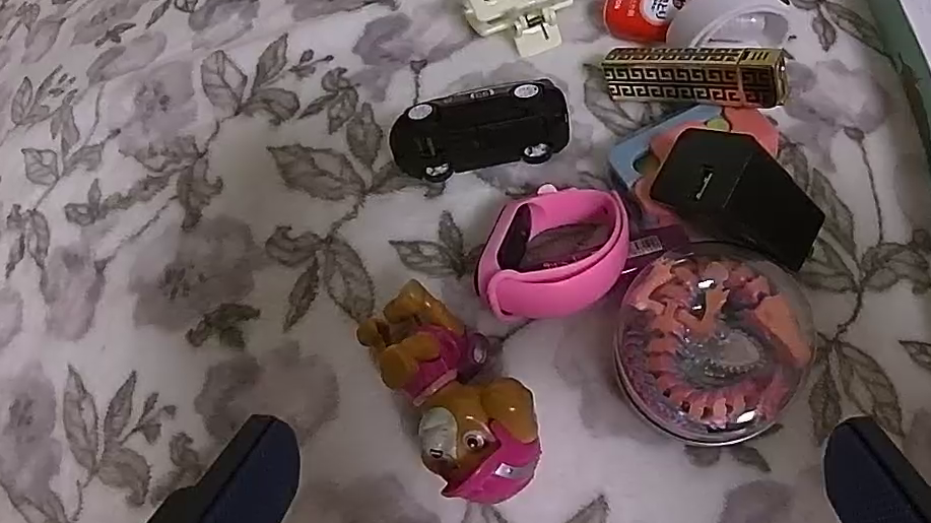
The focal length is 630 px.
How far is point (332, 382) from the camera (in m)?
0.225
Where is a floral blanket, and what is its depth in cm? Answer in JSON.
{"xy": [129, 216], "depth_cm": 26.6}
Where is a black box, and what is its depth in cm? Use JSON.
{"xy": [726, 184], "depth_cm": 19.3}
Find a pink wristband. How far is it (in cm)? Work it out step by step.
Location: (557, 289)
Opposite edges: (484, 248), (625, 260)
Apparent size = √((625 - 484)² + (260 - 248)²) = 142 px
Real size ≈ 4.9 cm
Distance from the camera = focal length × real size / apparent size = 630 × 4.9 / 142 = 21.7 cm
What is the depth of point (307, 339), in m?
0.233
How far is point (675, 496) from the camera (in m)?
0.201
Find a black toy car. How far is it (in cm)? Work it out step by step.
Location: (495, 125)
Opposite edges: (390, 147), (568, 115)
Apparent size = √((568 - 390)² + (147 - 115)²) = 181 px
Real size ≈ 7.4 cm
Distance from the camera = focal length × real size / apparent size = 630 × 7.4 / 181 = 25.8 cm
